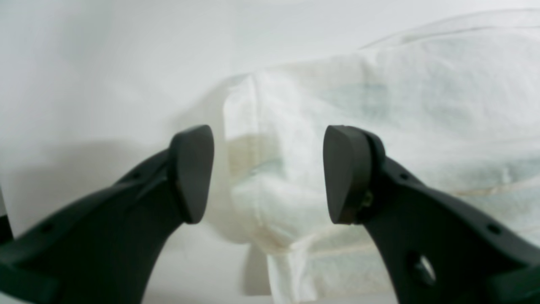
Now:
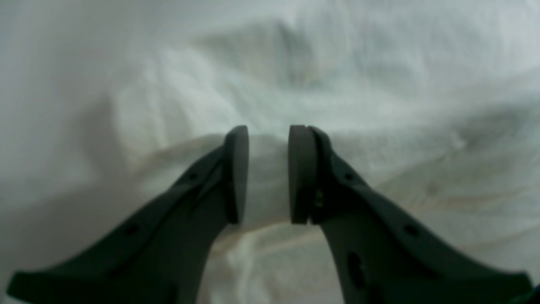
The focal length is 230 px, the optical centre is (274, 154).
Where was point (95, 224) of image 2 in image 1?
hidden
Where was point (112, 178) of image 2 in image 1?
hidden
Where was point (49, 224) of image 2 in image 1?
hidden
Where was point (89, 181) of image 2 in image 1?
hidden
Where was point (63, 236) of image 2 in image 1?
hidden
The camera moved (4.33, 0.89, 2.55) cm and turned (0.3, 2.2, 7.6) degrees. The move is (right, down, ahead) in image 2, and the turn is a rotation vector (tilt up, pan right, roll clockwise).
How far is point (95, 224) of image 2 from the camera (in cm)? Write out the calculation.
Match in image 1: hidden, so can't triangulate
Estimated depth ≈ 16.7 cm
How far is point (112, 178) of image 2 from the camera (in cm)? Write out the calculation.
Match in image 1: hidden, so can't triangulate
Estimated depth ≈ 16.3 cm
